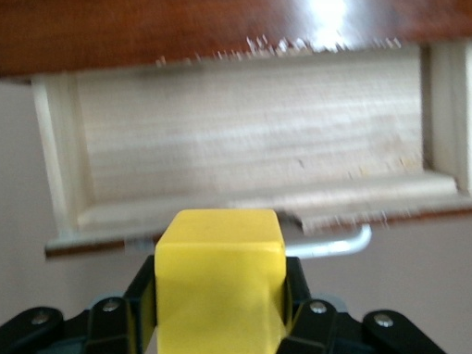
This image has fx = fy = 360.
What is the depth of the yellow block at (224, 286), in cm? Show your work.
Actual span ≈ 4.9 cm
Edges: (156, 288), (284, 286)
Span in pixels = sqrt((284 - 156)^2 + (288 - 286)^2) = 128 px
Depth = focal length * actual span / span in pixels = 360 * 4.9 / 128 = 13.8 cm
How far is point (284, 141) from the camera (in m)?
0.307
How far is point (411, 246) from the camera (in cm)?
45.2
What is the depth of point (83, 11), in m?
0.212
